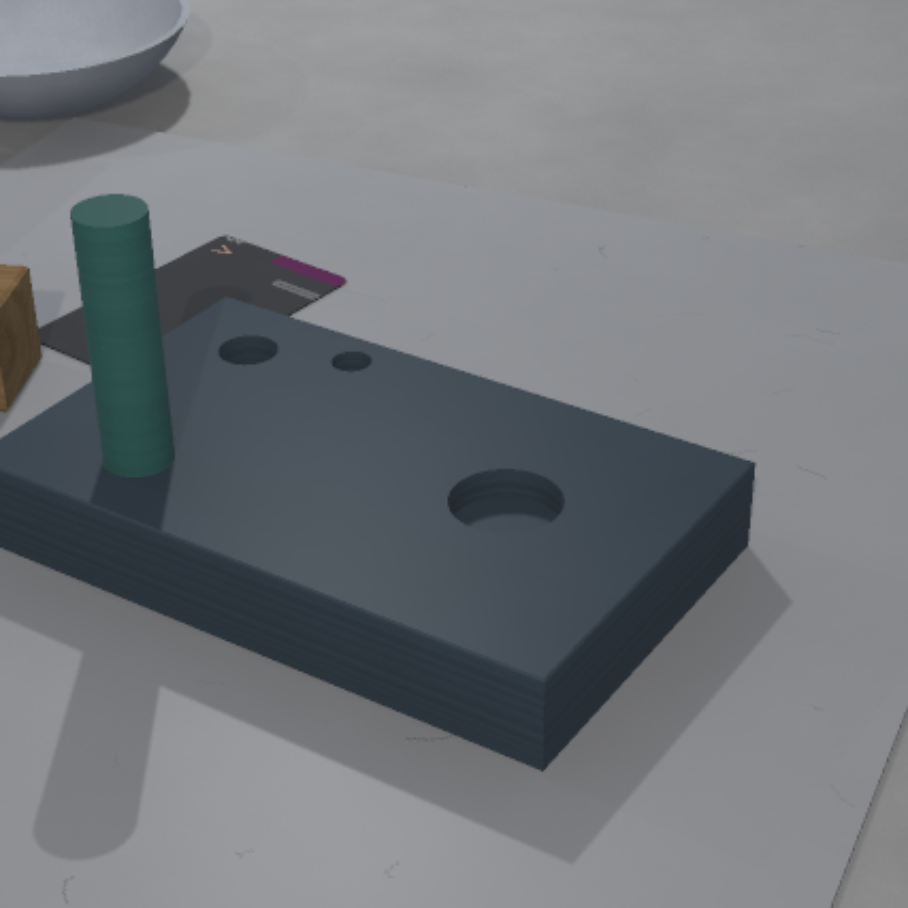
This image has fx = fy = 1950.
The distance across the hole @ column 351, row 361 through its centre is 1 centimetre.
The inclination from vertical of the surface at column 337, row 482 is 90 degrees.
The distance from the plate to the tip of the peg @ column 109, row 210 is 7 centimetres.
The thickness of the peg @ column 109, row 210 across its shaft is 2 centimetres.
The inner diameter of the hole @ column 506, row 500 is 3 centimetres.
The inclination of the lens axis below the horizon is 32 degrees.
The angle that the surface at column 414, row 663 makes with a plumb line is 0 degrees.
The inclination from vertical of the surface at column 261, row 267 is 90 degrees.
